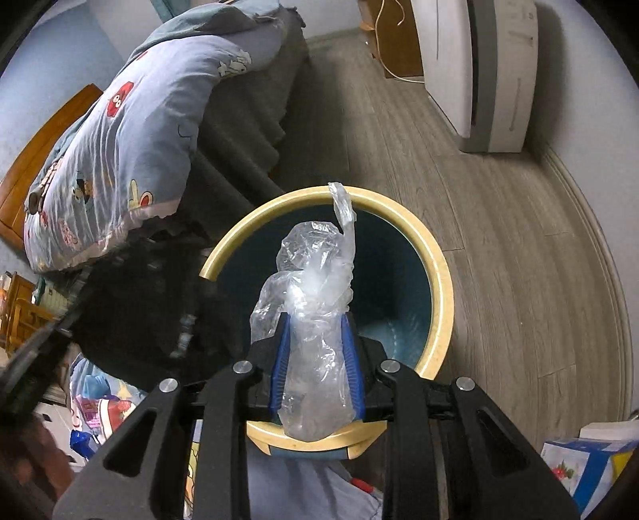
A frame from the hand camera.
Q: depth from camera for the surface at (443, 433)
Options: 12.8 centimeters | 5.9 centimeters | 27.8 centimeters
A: 5.9 centimeters
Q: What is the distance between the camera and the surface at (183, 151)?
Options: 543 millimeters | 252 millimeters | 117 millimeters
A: 252 millimeters
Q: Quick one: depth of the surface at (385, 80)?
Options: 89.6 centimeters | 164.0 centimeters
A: 89.6 centimeters
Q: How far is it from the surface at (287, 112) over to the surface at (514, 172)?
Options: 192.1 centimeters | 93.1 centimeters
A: 93.1 centimeters
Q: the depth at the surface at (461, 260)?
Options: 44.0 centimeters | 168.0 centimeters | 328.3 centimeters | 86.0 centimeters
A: 44.0 centimeters
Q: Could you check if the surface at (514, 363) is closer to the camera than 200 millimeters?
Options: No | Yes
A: No
